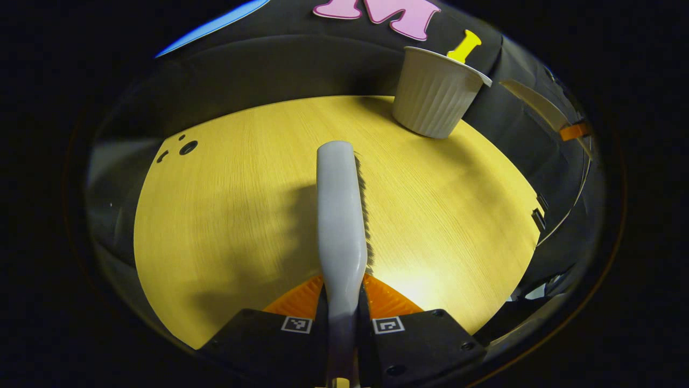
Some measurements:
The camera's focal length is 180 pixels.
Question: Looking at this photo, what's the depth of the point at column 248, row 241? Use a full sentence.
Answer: The point at column 248, row 241 sits 16 cm from the camera.

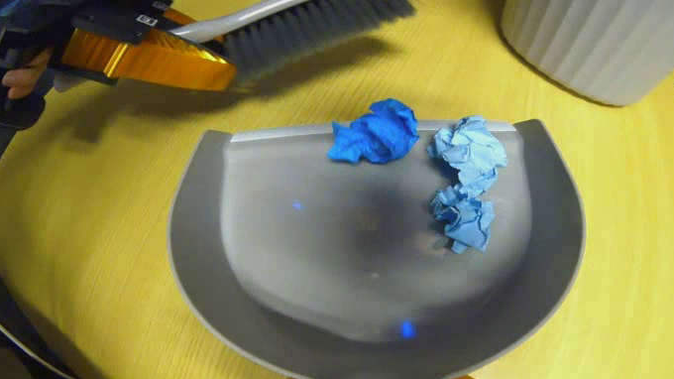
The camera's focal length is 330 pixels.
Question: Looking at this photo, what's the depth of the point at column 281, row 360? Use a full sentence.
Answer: The point at column 281, row 360 sits 11 cm from the camera.

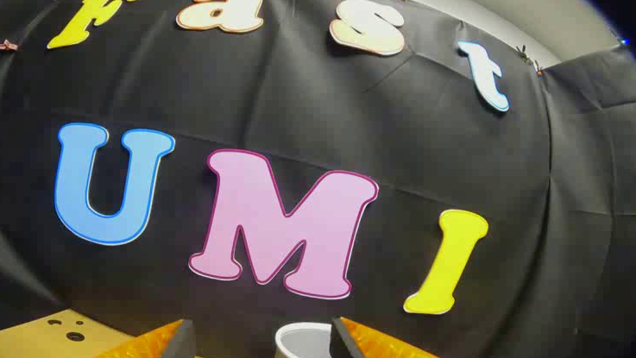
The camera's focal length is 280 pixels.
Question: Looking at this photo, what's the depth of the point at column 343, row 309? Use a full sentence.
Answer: The point at column 343, row 309 sits 59 cm from the camera.

